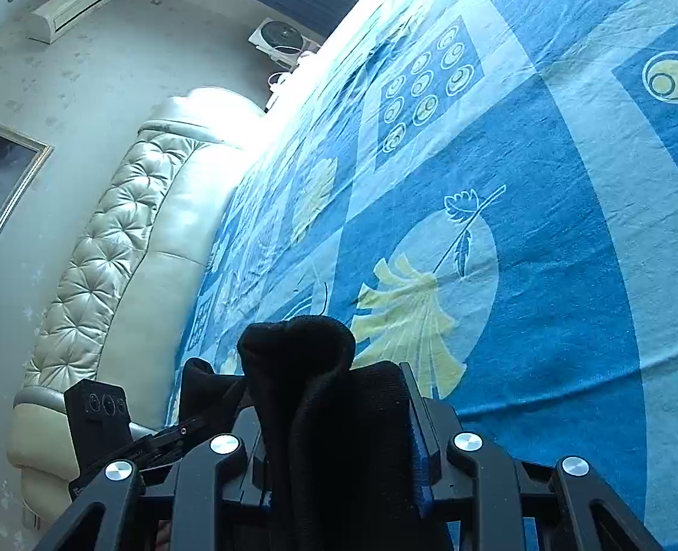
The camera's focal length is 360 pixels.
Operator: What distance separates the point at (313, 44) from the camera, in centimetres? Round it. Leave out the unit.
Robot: 225
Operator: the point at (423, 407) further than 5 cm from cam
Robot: Yes
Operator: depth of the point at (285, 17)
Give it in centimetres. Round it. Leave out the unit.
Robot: 227
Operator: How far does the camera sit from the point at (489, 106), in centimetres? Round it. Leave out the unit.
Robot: 20
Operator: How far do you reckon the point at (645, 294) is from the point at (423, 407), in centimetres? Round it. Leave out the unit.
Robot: 9
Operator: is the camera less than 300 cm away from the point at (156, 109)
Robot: Yes
